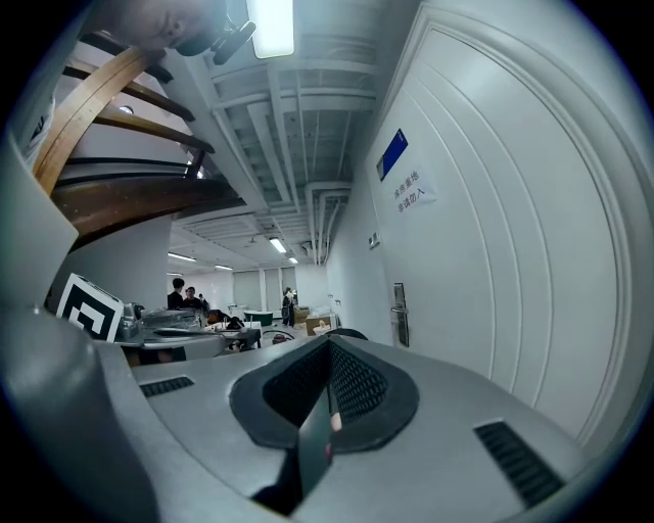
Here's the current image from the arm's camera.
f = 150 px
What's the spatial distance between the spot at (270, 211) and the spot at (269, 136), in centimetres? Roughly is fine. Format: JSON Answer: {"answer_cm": 132}
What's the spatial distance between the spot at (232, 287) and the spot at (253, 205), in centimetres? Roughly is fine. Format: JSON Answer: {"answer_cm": 433}
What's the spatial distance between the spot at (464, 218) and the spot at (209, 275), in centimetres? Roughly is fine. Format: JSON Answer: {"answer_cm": 665}
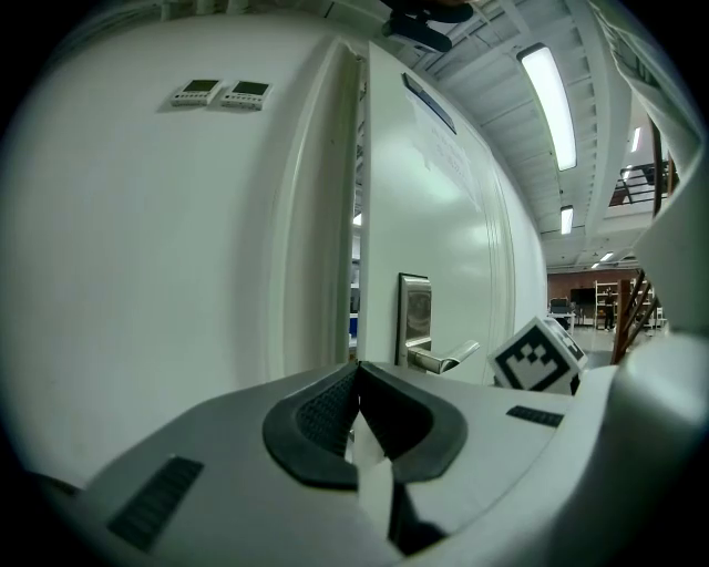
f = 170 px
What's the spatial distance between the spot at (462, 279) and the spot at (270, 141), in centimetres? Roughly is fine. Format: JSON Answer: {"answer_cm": 48}
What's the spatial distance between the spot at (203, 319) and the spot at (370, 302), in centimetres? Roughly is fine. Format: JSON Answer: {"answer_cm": 22}
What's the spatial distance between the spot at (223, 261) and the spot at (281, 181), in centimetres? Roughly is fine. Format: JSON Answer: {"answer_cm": 14}
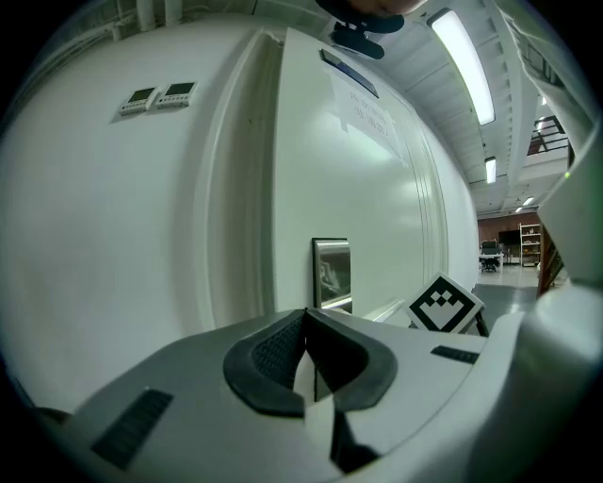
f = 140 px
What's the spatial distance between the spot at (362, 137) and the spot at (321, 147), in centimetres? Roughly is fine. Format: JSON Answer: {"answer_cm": 16}
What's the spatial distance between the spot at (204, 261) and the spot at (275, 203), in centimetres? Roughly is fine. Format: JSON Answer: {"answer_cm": 14}
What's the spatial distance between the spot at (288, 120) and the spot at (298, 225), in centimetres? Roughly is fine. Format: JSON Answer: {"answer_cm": 19}
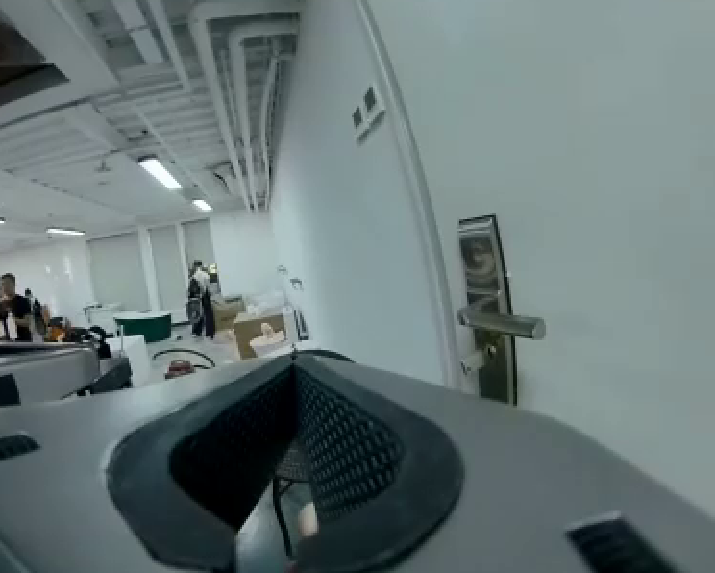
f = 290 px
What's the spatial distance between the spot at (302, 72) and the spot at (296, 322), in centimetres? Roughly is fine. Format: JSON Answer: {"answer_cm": 285}
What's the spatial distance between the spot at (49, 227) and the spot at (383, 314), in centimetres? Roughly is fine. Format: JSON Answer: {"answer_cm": 507}
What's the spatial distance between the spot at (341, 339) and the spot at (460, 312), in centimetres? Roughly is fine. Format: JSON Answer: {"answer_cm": 142}
